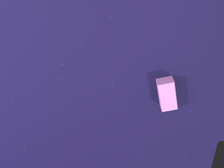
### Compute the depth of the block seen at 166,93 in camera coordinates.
32.9 cm

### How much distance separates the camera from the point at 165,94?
33.0 cm

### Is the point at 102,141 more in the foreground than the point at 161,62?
nope

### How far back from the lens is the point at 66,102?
35.3 cm

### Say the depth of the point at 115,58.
32.2 cm

